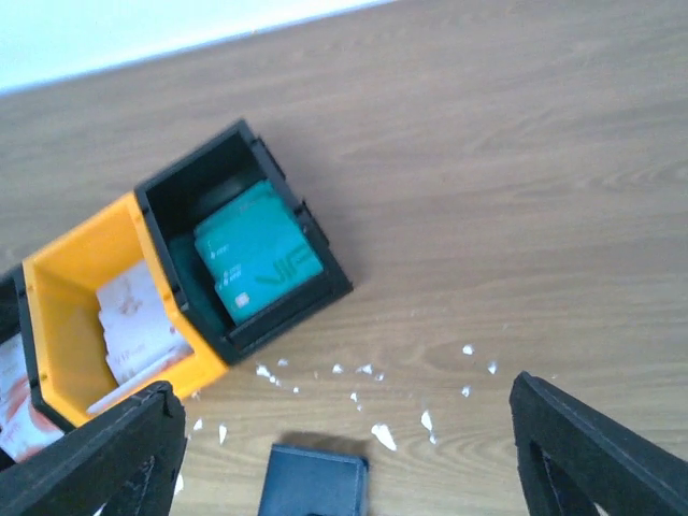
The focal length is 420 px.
1. The spot at pixel (x=116, y=449) is less than 40 mm from camera, true?
1) No
2) Yes
1) No
2. the spot at pixel (x=631, y=483) or the spot at pixel (x=251, y=355) nearer to camera
1) the spot at pixel (x=631, y=483)
2) the spot at pixel (x=251, y=355)
1) the spot at pixel (x=631, y=483)
3. Now find how far the spot at pixel (x=303, y=442) is from the spot at pixel (x=73, y=59).
1) 392 mm
2) 239 mm
3) 644 mm
3) 644 mm
4. Check whether the spot at pixel (x=67, y=218) lies at a greater depth than the spot at pixel (x=303, y=442).
1) Yes
2) No
1) Yes
5. Looking at this photo, what's the depth of the spot at pixel (x=73, y=59)?
1) 112 mm
2) 350 mm
3) 198 mm
4) 617 mm
4) 617 mm
6. Say the depth of the spot at pixel (x=144, y=37).
1) 583 mm
2) 351 mm
3) 211 mm
1) 583 mm
